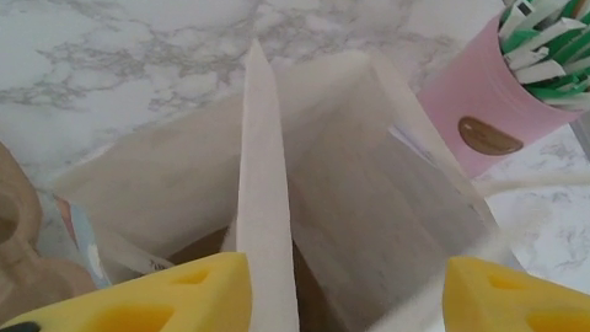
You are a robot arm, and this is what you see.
Along the tool axis, the brown pulp cup carrier sits beyond the tool tip by thirteen centimetres.
In the photo, the brown pulp cup carrier is found to the left of the gripper.
Distance from the fingertips to the bag at (x=331, y=180): thirteen centimetres.
The gripper, to aim squarely at the brown pulp cup carrier, must move in the image down.
